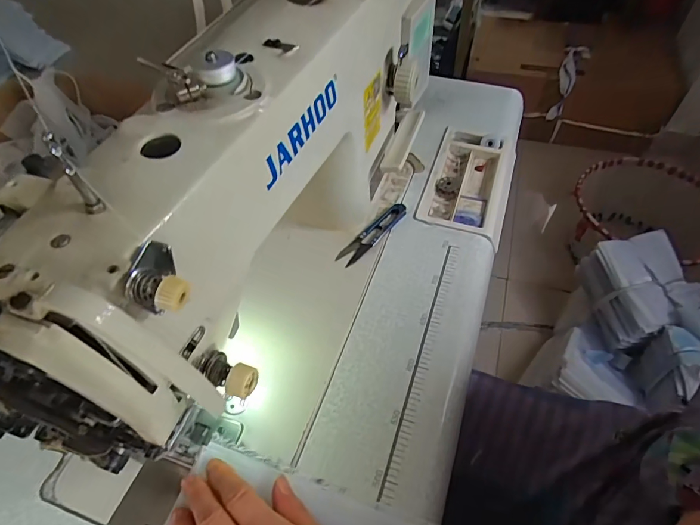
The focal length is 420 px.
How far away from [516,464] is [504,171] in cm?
36.1

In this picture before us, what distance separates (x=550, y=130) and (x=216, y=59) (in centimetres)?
167.1

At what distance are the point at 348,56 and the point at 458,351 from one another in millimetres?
276

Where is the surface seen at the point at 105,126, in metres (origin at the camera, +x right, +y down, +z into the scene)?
(-0.602, -0.335, 1.064)

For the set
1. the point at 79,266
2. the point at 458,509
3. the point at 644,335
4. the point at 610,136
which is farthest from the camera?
the point at 610,136

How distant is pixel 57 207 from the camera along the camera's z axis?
0.663 feet

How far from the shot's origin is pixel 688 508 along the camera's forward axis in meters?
0.294

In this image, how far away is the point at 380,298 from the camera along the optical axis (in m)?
0.422

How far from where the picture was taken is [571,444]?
0.472 metres

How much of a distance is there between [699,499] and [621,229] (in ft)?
4.585

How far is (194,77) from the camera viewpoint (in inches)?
9.84

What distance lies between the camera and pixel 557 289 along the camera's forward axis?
1280mm

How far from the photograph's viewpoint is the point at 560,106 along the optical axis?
1563mm

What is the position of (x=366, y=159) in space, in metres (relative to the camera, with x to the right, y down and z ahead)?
(0.018, -0.103, 0.422)

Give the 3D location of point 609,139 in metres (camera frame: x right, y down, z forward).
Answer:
(1.065, -0.501, 1.697)

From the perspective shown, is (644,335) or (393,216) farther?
(644,335)

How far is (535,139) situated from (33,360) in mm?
1796

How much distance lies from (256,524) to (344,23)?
37.5 cm

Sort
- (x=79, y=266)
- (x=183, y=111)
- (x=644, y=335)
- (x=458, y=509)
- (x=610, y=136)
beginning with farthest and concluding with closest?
(x=610, y=136) → (x=644, y=335) → (x=458, y=509) → (x=183, y=111) → (x=79, y=266)

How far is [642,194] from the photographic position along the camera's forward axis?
4.553 ft

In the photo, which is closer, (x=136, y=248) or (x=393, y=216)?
(x=136, y=248)

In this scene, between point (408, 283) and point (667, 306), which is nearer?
point (408, 283)

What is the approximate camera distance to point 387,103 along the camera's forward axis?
1.470 ft
